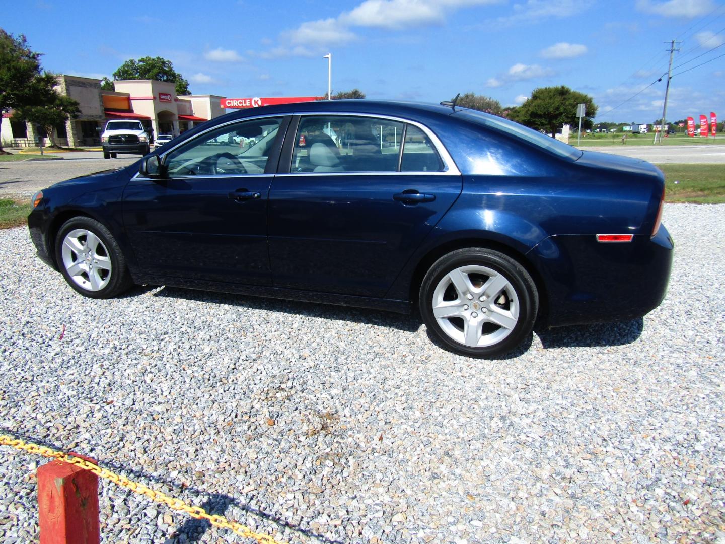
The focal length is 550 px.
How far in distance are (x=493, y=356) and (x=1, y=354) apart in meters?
3.39

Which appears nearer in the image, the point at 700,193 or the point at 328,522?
the point at 328,522

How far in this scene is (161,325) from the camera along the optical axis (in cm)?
430

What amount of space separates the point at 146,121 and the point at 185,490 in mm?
61020

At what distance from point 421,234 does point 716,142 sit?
168 ft

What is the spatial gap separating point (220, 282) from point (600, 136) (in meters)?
84.9

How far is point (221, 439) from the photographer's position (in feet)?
9.20

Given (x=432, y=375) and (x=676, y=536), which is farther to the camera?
(x=432, y=375)

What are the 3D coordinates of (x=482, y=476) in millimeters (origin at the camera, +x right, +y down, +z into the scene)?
(558, 949, 2533)

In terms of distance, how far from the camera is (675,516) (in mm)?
2252

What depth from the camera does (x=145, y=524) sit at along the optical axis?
2.22 metres

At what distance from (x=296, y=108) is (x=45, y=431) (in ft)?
8.97

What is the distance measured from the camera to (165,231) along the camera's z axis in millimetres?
4445

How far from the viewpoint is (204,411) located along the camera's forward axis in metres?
3.06

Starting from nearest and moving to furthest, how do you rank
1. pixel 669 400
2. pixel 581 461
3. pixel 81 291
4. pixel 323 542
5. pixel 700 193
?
pixel 323 542 → pixel 581 461 → pixel 669 400 → pixel 81 291 → pixel 700 193

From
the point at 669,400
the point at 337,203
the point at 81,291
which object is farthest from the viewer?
the point at 81,291

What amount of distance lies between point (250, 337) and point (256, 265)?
56 centimetres

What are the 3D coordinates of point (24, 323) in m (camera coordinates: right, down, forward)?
(-2.71, 0.41, 4.37)

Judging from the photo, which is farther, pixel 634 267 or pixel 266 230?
pixel 266 230

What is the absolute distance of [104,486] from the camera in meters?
2.43

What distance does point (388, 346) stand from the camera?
155 inches

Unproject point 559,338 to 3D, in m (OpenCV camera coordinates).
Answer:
(1.47, 0.49, 4.07)

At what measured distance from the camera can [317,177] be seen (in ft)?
13.0
